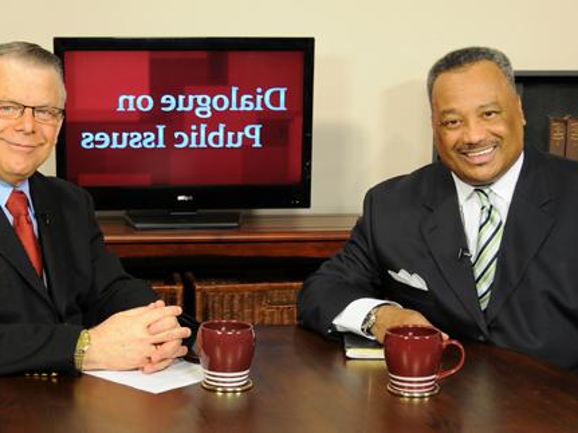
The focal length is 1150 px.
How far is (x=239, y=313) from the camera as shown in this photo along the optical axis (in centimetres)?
406

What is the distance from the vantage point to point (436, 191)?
8.95 feet

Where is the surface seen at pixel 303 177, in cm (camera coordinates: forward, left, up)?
(417, -5, 14)

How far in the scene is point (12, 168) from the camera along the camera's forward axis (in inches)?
97.8

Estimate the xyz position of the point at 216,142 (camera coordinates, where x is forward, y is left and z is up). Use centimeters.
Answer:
(414, 26, 27)

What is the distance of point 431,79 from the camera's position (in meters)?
2.71

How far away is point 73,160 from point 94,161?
3.0 inches

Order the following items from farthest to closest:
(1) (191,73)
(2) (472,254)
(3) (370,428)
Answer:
(1) (191,73), (2) (472,254), (3) (370,428)

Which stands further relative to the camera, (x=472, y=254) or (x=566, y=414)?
(x=472, y=254)

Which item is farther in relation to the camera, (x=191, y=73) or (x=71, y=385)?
(x=191, y=73)

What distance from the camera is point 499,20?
457 centimetres

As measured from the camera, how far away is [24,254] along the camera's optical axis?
2415 millimetres

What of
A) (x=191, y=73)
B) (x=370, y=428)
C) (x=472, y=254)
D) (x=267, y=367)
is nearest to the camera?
(x=370, y=428)

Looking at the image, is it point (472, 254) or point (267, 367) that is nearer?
point (267, 367)

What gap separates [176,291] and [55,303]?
1.50 metres

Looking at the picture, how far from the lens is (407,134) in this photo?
454cm

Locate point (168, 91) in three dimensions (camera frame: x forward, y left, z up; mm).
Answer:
(4068, 429, 443)

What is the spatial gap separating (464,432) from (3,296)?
104cm

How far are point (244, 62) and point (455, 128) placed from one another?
61.9 inches

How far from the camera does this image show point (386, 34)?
448 centimetres

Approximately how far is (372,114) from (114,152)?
106cm

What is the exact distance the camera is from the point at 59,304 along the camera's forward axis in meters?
2.50

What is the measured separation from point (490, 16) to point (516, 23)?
115 millimetres
